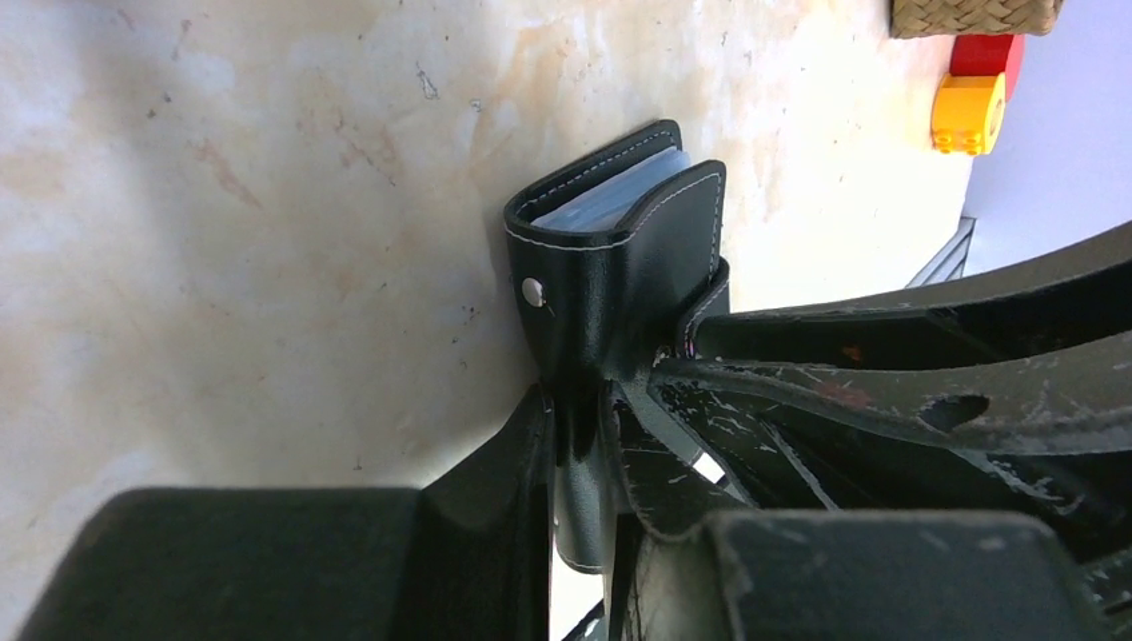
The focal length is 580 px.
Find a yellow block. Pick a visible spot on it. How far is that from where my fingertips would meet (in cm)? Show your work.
Where the fingertips would meet: at (575, 395), depth ≈ 14.9 cm
Yellow block: at (968, 107), depth ≈ 37.0 cm
Ahead = object depth − fingertip depth = 37.0 − 14.9 = 22.1 cm
Right of the fingertips ≈ 25.5 cm
Down from the fingertips ≈ -15.8 cm
Distance = √(ahead² + right² + down²) = √(22.1² + 25.5² + (-15.8)²) = 37.3 cm
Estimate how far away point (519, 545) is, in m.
0.062
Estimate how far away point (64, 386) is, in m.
0.078
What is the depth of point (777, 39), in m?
0.201
